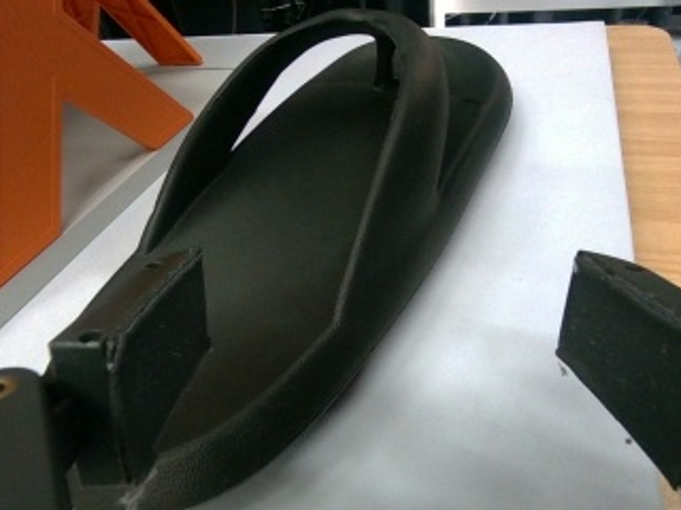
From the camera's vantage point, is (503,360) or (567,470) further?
(503,360)

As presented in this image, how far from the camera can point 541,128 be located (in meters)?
0.238

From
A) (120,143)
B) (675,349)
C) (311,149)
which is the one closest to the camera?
(675,349)

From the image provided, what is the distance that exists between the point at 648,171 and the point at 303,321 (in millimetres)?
196

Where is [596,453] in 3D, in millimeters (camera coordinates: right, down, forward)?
(66, 52, 119)

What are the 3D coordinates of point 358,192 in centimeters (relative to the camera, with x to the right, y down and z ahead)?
(0.7, -2.5, 18.1)

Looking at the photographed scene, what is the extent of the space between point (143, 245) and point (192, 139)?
0.147 ft

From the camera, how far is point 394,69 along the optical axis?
0.256m

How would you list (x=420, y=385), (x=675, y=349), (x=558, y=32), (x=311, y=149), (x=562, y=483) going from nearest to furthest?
(x=675, y=349), (x=562, y=483), (x=420, y=385), (x=311, y=149), (x=558, y=32)

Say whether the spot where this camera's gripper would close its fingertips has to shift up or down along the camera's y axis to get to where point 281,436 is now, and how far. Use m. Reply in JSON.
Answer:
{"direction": "down", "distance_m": 0.038}

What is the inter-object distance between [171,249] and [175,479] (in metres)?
0.085

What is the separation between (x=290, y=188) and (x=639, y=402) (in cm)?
14.0

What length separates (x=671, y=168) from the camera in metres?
0.225

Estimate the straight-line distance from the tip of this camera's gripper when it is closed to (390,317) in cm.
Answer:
3.0

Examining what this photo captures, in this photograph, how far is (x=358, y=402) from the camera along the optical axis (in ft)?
0.454

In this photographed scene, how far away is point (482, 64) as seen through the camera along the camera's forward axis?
246 millimetres

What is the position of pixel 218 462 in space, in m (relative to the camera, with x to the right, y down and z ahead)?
(-0.028, 0.048, 0.107)

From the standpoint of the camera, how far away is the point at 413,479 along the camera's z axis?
4.74 inches

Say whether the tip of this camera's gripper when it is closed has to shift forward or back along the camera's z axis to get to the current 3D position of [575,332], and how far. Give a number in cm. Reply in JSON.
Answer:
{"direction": "back", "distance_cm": 2.0}

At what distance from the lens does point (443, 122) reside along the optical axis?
0.552 ft

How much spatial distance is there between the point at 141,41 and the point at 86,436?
0.352 m

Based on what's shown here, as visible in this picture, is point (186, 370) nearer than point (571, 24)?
Yes

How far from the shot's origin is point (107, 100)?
0.701 feet

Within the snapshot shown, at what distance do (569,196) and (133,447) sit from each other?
7.43 inches

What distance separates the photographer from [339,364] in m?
0.125

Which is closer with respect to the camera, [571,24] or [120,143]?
[120,143]

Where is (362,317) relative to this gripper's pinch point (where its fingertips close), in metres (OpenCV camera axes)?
(-0.002, 0.011, 0.019)
